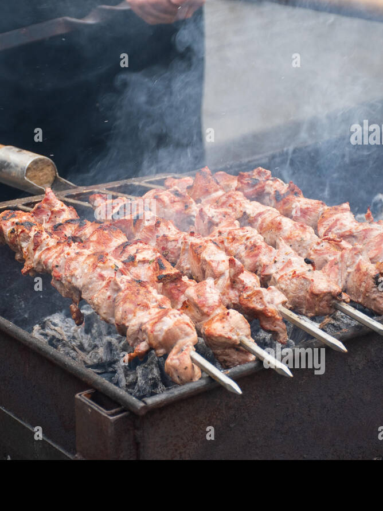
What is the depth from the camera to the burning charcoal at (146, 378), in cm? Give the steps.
Edges: (149, 352), (149, 397)
Physical size across the line of sight ≈ 12.2 cm
Size in the image = 397 − 352 = 45 px
Focal length ≈ 790 px
Depth = focal length × physical size ÷ size in the image = 790 × 12.2 ÷ 45 = 214.2 cm
